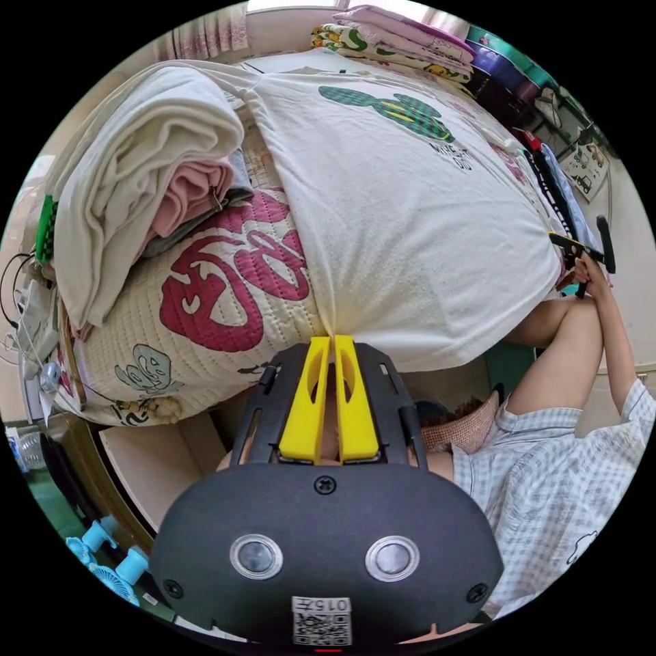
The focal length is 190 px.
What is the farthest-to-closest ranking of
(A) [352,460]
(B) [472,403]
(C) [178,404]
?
(B) [472,403] > (C) [178,404] > (A) [352,460]

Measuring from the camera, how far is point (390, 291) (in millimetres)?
191

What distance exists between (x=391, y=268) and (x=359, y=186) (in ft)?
0.375

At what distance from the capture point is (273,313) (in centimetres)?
18.5

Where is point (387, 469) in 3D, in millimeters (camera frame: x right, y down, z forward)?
(18, 41, 49)

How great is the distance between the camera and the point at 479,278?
0.200 meters

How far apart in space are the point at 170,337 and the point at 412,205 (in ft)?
1.041

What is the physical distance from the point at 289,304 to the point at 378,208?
15.2 cm

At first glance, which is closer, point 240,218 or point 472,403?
point 240,218

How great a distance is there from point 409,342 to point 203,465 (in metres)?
0.580

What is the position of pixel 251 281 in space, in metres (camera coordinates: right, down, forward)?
(-0.080, -0.053, 0.184)

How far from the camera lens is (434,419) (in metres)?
0.449

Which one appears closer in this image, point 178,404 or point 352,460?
point 352,460

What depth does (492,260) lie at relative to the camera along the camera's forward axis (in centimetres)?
20.6

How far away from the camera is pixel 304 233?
6.94 inches

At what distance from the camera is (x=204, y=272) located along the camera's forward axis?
0.167 meters

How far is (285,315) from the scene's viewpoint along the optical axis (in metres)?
0.185

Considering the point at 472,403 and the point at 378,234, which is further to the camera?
the point at 472,403

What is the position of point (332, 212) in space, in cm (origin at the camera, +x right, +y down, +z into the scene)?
(0.4, -13.3, 18.6)

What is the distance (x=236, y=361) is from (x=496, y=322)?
325 millimetres

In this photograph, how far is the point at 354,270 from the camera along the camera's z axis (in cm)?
18.5

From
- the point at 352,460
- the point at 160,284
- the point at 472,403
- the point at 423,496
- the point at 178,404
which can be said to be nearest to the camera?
the point at 423,496

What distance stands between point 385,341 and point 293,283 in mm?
112
